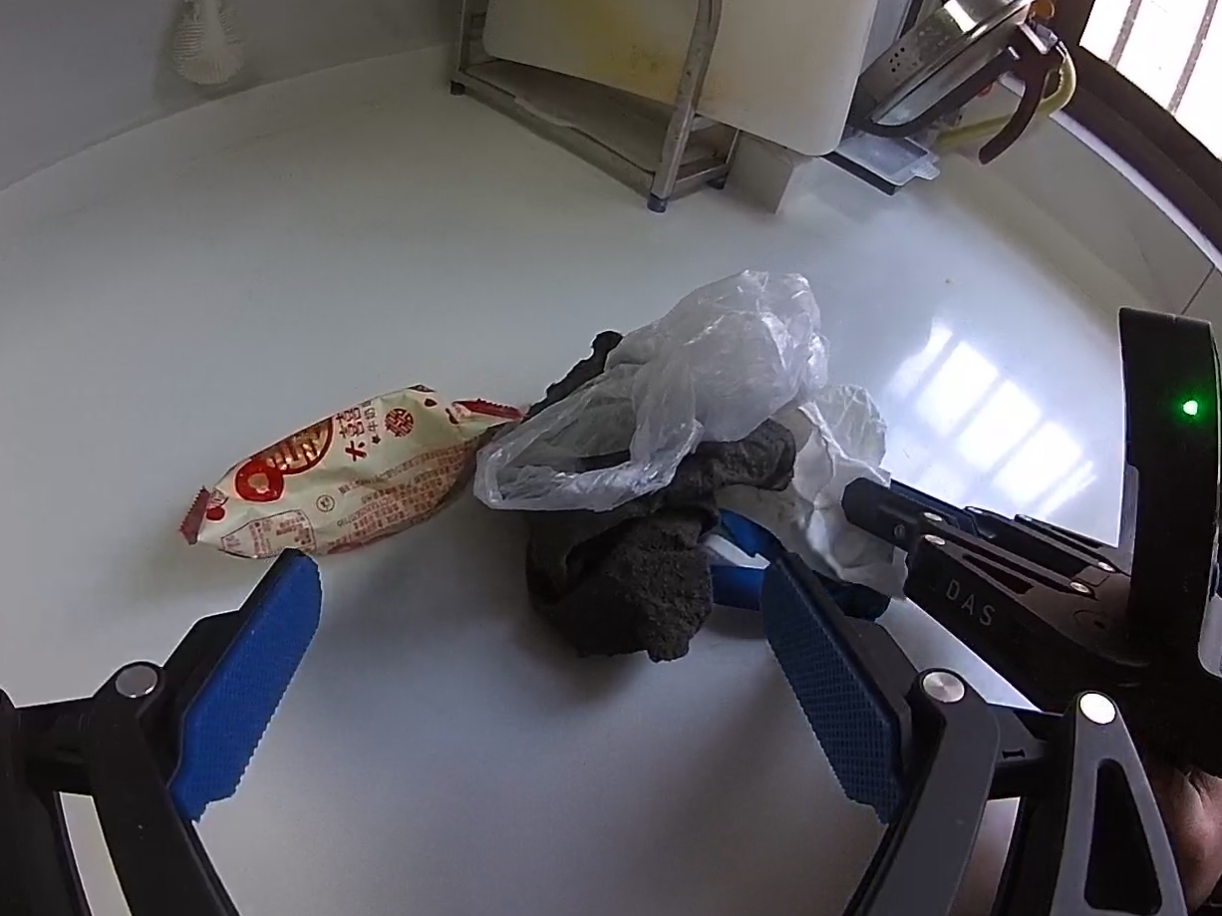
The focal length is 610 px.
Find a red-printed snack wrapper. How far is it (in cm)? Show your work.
Position in the image: (355, 478)
Edge pixels: (328, 418), (381, 538)
Span in pixels = sqrt((381 - 328)^2 + (538 - 418)^2) = 131 px
Physical span: about 4.3 cm
Depth = focal length * physical span / span in pixels = 610 * 4.3 / 131 = 20.0 cm
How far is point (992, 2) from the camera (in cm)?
24.0
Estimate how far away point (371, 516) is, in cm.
19.3
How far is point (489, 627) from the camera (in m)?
0.184
